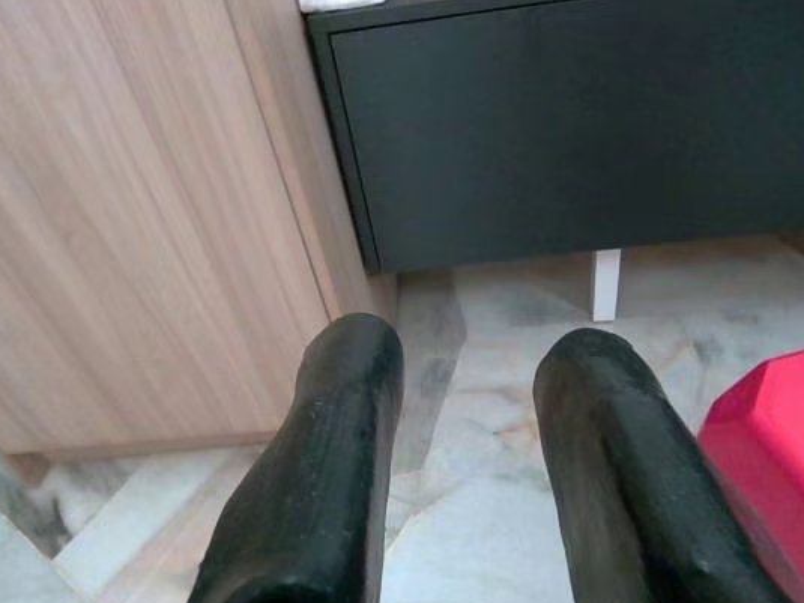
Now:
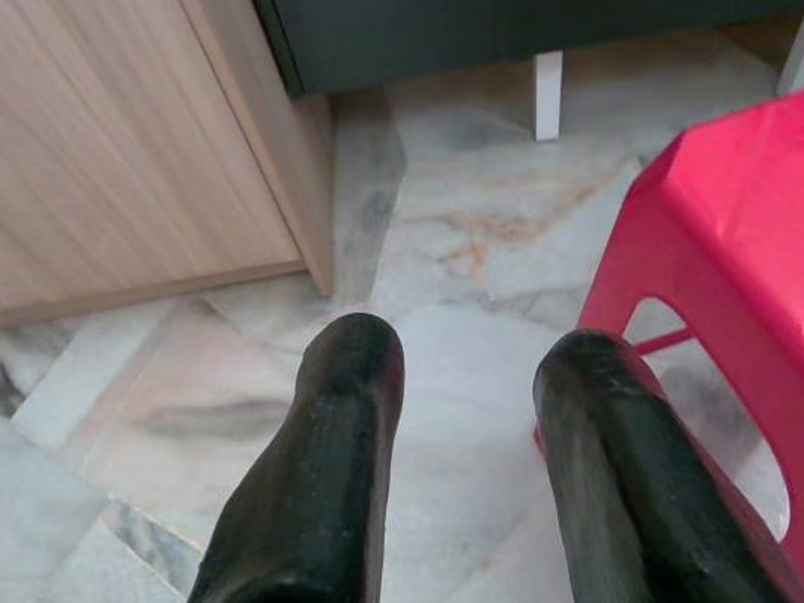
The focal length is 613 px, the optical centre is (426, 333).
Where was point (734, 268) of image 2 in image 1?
out of view
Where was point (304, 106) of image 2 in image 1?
[376, 279]
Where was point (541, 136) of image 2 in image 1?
[598, 317]
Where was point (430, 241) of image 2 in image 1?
[487, 412]
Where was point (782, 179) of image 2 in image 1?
out of view
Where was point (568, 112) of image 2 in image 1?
[625, 295]
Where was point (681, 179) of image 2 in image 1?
[769, 413]
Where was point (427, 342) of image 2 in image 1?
[480, 518]
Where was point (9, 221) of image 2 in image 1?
[97, 369]
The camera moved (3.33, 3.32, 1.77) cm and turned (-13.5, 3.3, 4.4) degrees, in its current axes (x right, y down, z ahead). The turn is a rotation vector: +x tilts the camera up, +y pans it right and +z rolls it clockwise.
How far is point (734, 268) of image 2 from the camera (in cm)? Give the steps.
In image 1: out of view, so can't triangulate
Depth by eye: about 30.2 cm
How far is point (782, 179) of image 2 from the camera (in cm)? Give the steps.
In image 1: out of view, so can't triangulate
Depth by eye: about 32.9 cm
